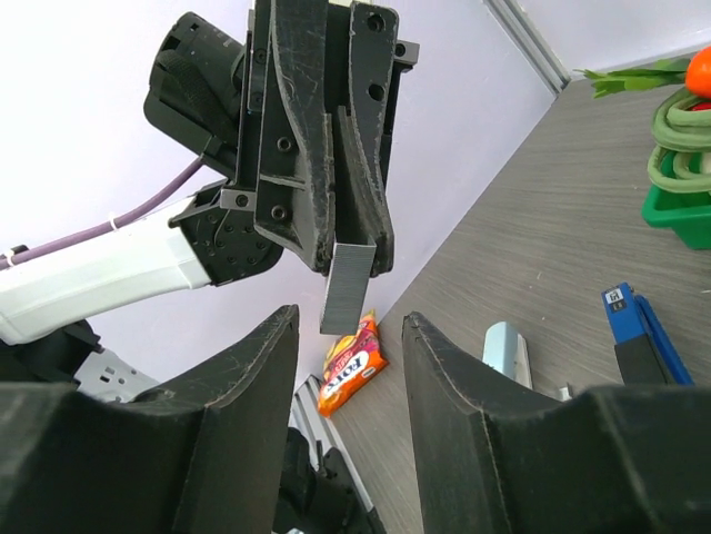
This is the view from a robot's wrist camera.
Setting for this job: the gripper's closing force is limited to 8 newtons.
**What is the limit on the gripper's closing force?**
8 newtons

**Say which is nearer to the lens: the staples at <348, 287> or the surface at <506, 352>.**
staples at <348, 287>

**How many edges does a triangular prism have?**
nine edges

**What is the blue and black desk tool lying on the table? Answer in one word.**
stapler

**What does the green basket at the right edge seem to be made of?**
It seems to be made of plastic.

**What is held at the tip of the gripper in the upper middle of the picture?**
a silver rectangular block

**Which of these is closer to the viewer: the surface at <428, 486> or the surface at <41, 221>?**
surface at <428, 486>

